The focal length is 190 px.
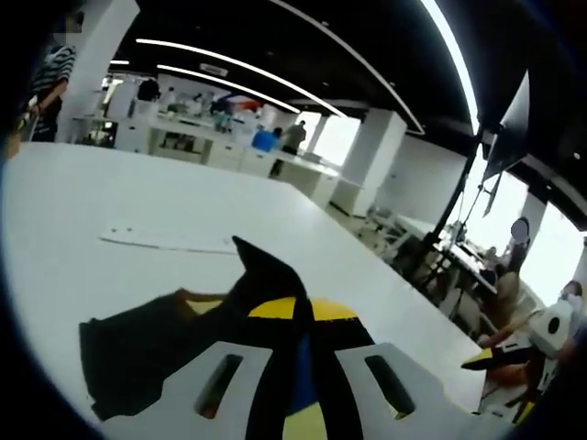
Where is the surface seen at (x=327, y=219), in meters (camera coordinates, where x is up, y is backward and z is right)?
(-0.012, -0.754, 0.101)

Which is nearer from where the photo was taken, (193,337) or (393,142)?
(193,337)

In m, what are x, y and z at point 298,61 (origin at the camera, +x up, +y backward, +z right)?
(3.090, -2.995, -0.068)

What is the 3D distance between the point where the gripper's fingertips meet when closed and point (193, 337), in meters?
0.152

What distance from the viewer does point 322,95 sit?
172.08 inches

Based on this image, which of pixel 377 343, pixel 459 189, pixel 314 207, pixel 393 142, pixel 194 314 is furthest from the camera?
pixel 393 142

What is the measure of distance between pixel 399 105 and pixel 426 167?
1471 millimetres

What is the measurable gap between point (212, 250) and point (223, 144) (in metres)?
1.954

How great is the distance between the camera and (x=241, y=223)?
46.1 centimetres

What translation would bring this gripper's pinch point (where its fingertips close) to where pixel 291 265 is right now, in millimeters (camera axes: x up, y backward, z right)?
(-49, -263, -19)

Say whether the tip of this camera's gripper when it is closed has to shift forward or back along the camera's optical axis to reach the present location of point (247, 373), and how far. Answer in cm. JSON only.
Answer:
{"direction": "back", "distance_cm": 7.6}

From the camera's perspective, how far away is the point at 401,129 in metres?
3.637

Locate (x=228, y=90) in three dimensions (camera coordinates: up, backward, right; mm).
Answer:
(3731, -4589, -2163)

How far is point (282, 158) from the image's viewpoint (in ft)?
8.040

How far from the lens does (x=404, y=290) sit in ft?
1.506

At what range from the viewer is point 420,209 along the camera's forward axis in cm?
362.4

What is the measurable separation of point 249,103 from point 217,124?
129.3cm

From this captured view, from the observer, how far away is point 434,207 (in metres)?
3.398

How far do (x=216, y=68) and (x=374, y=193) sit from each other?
533.3 cm

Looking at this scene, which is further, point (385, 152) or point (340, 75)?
point (385, 152)

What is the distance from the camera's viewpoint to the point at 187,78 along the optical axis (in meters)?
3.826

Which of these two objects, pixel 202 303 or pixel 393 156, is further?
pixel 393 156

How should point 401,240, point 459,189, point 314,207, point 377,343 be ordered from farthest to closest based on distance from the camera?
1. point 401,240
2. point 314,207
3. point 459,189
4. point 377,343

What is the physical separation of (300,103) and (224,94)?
2327mm

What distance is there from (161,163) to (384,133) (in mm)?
3948

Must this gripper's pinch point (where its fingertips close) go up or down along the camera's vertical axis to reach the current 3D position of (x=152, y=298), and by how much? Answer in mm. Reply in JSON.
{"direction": "down", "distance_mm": 55}

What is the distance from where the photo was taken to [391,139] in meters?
3.617
